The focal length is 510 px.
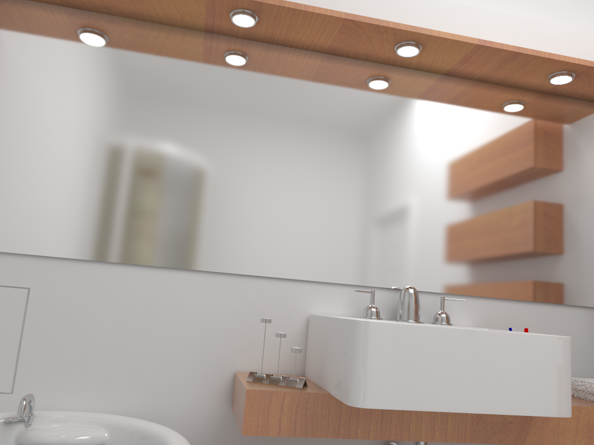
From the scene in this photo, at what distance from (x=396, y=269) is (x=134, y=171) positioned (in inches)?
40.0

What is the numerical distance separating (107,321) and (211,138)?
0.73 meters

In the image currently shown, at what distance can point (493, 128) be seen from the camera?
2.11 meters

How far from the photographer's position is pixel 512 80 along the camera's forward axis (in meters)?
2.10

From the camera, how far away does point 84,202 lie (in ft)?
5.72

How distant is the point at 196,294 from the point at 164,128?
23.7 inches

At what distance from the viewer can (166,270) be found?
1.77 metres

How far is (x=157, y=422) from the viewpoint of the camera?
1.70 meters

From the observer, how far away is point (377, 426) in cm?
148

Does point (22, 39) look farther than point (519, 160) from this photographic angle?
No

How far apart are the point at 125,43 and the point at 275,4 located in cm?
57

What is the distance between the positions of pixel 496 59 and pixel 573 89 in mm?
443

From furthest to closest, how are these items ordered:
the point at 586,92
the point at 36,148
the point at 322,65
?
the point at 586,92
the point at 322,65
the point at 36,148

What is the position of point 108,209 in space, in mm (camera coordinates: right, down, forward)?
(-642, -45, 1756)

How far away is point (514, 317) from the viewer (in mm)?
2019

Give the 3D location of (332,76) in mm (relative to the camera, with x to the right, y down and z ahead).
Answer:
(139, -569, 2000)

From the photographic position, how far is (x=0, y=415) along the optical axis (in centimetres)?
148

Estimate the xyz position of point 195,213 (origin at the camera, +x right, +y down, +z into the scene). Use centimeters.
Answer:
(-36, -3, 181)

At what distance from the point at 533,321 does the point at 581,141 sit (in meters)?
0.81

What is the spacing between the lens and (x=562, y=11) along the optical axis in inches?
89.9

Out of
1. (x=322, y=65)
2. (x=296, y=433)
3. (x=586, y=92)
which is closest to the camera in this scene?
(x=296, y=433)

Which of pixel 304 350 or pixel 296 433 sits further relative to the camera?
pixel 304 350

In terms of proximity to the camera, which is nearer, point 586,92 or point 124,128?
point 124,128
